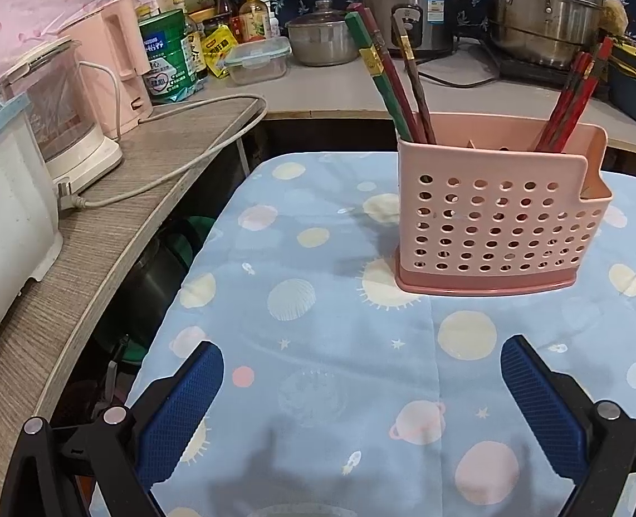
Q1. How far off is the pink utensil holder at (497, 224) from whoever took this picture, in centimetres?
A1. 23.0

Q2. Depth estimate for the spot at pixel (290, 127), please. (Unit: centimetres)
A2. 58.3

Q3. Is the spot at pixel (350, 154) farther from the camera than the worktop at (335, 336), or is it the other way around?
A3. spot at pixel (350, 154)

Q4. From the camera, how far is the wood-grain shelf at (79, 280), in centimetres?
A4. 28.3

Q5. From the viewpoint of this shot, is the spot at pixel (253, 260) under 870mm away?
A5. Yes

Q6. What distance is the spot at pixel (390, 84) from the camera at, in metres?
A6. 0.174

